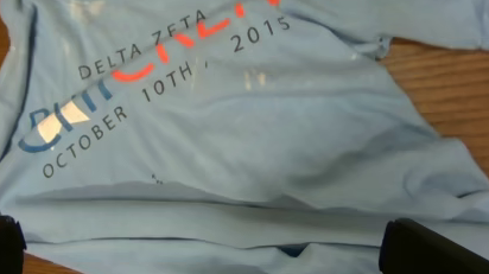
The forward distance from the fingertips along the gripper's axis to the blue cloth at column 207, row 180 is 22.5cm.
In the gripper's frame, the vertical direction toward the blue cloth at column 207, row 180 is down.
